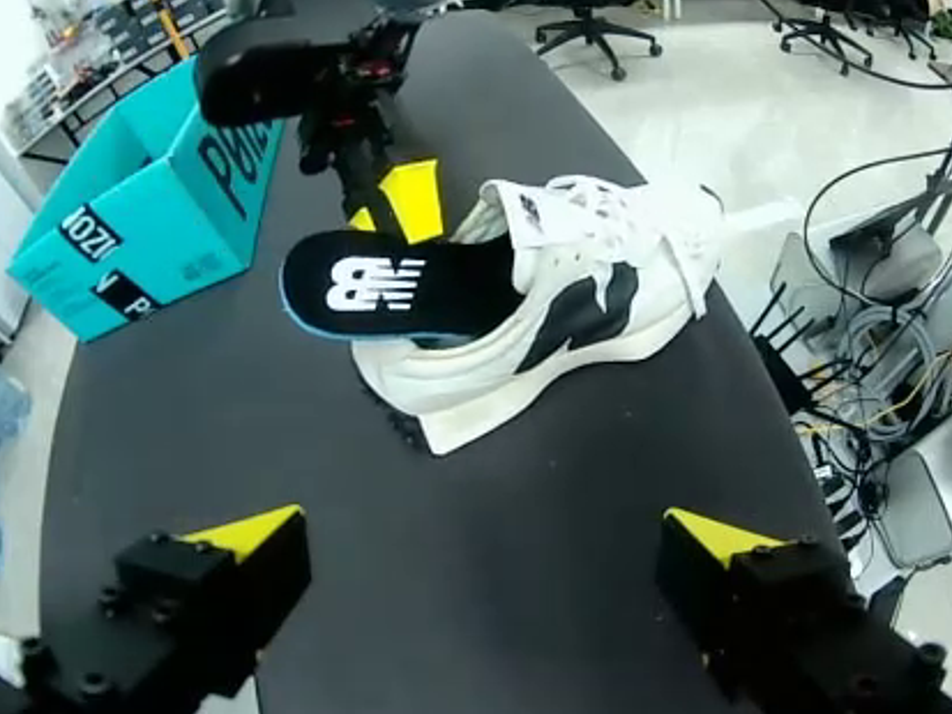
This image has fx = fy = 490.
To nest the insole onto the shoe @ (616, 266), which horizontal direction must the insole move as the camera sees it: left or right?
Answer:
Right.
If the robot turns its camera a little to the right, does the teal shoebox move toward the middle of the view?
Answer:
No.
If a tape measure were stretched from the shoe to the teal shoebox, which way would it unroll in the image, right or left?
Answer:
Left.
